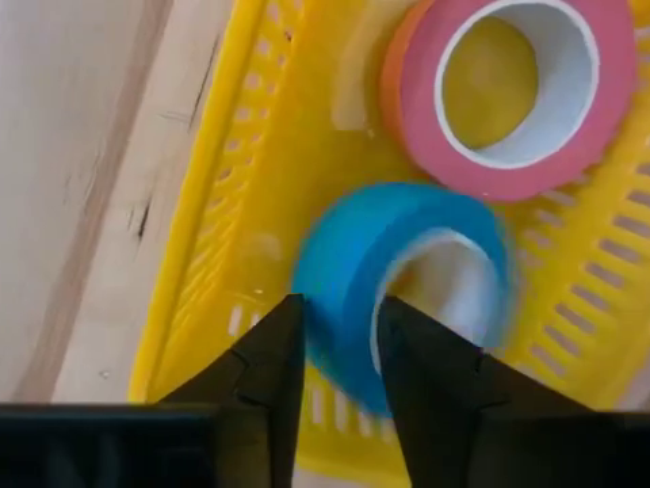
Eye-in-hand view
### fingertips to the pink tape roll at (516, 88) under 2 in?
No.

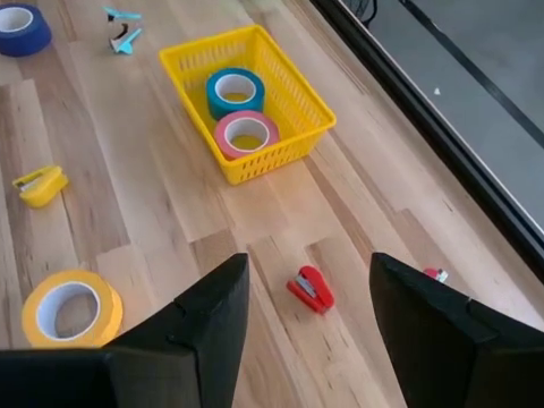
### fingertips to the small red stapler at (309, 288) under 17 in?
Yes.

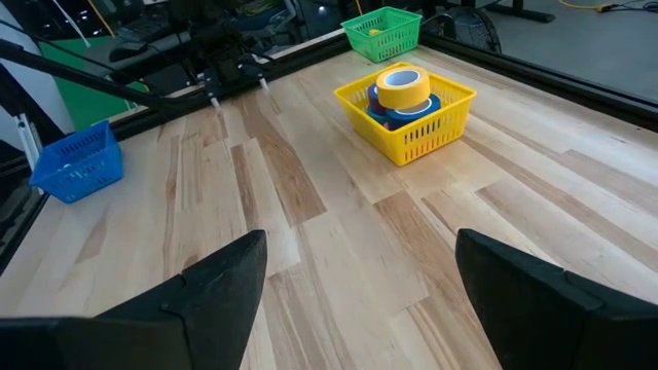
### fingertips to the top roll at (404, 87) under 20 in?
Yes.

